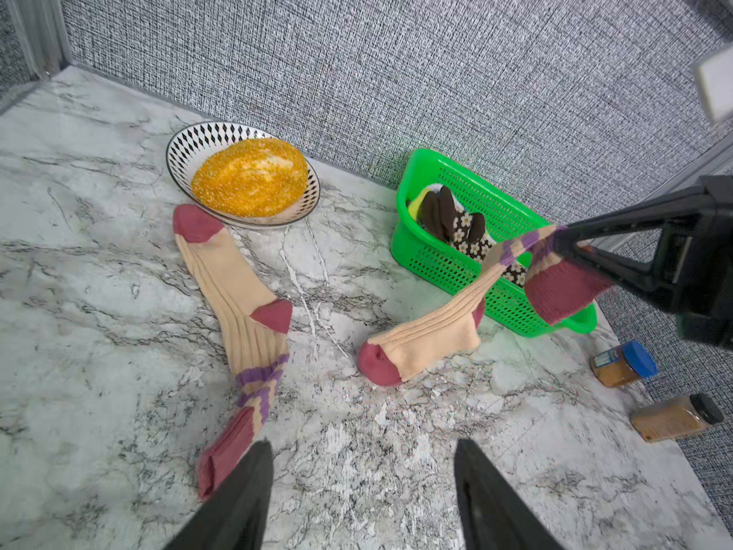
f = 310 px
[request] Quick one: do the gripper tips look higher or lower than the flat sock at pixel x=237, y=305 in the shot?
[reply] lower
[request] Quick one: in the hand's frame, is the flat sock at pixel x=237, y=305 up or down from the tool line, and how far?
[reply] 0.089 meters down
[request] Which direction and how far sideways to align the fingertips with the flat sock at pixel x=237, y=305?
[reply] 0.134 meters to the left
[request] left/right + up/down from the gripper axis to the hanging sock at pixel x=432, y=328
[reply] 0.077 meters to the right / 0.098 meters down
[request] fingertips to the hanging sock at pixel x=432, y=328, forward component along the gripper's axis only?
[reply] approx. 0.201 meters
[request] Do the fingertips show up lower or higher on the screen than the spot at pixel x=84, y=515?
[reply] higher
